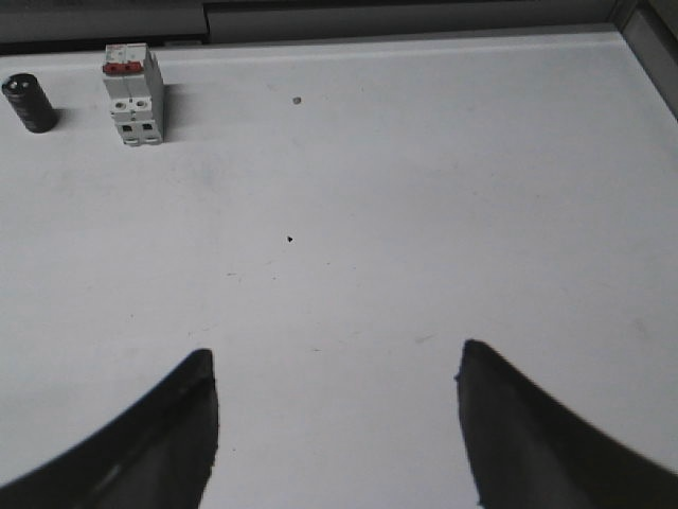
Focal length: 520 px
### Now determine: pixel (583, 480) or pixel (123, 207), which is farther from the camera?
Pixel (123, 207).

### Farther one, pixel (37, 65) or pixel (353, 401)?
Pixel (37, 65).

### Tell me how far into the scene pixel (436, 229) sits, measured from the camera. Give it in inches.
~18.0 inches.

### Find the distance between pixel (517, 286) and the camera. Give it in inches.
~16.9 inches.

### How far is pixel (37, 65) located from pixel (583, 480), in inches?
~24.7 inches.

